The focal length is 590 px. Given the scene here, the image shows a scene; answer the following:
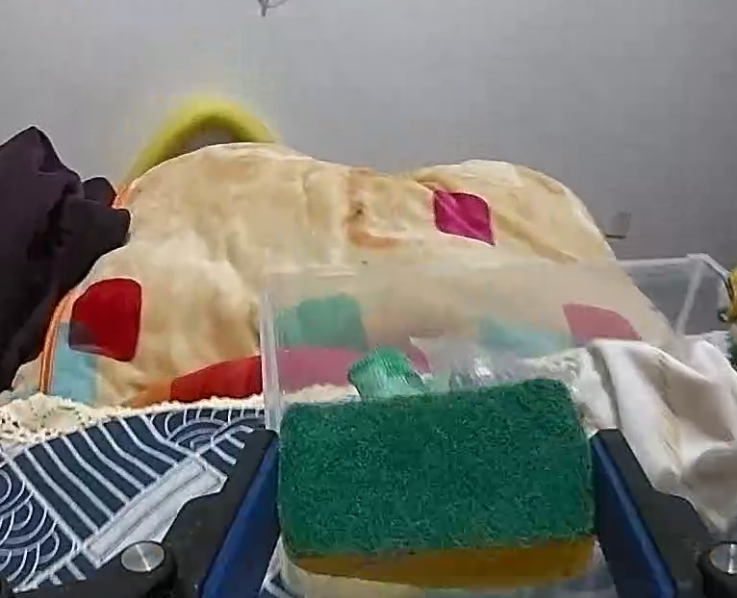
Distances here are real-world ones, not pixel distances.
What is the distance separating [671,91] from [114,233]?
1.721m

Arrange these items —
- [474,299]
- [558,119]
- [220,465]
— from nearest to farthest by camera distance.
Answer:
1. [220,465]
2. [474,299]
3. [558,119]

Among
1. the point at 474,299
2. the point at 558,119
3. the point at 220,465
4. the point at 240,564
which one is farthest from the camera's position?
the point at 558,119

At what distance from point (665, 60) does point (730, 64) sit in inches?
12.15

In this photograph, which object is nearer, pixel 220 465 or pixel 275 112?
pixel 220 465

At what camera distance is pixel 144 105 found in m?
1.376

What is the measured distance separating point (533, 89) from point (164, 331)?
4.457 ft

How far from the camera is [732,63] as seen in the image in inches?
64.38

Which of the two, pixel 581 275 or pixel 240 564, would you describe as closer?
pixel 240 564

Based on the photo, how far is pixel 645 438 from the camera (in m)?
0.206

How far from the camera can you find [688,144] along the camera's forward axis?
1761mm

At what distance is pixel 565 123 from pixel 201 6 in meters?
1.080

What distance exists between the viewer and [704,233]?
1973 mm

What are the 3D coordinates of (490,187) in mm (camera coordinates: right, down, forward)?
(174, -161, 830)

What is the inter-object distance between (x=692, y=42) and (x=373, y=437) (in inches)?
77.90

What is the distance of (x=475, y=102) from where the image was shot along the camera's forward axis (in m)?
1.556

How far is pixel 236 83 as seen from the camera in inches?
55.20

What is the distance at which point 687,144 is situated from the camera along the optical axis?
1761mm

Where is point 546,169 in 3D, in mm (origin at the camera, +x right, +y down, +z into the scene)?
(535, -394, 1705)

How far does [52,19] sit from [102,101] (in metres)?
0.261

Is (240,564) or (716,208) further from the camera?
(716,208)

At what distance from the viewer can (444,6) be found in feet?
4.594

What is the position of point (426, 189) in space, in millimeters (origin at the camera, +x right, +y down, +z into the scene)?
(78, -148, 791)
